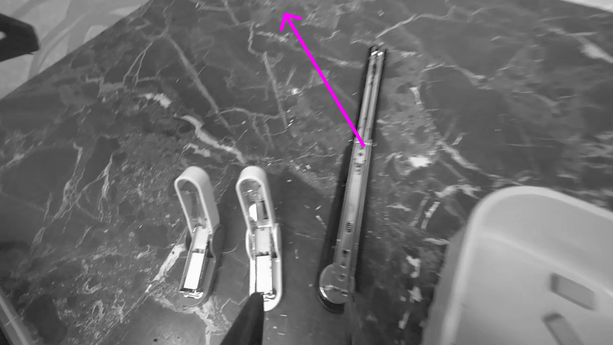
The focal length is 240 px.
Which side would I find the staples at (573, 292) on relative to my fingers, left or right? right
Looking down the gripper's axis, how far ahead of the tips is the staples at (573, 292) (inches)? ~2 inches
